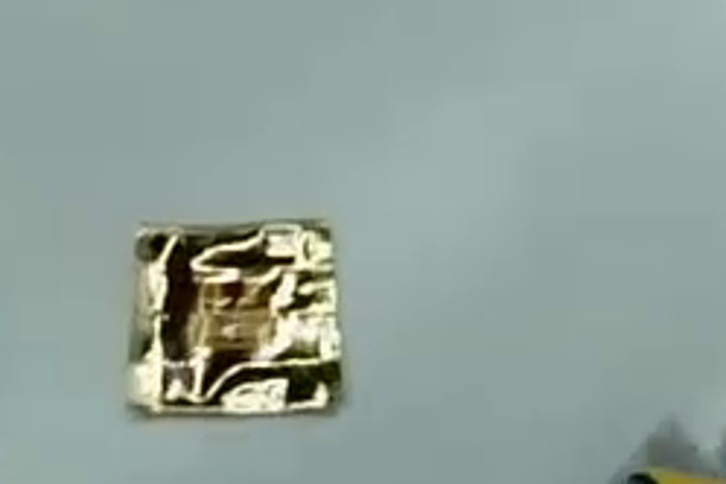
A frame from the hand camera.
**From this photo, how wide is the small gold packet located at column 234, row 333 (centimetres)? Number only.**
6

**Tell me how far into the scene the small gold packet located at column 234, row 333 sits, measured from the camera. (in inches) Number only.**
7

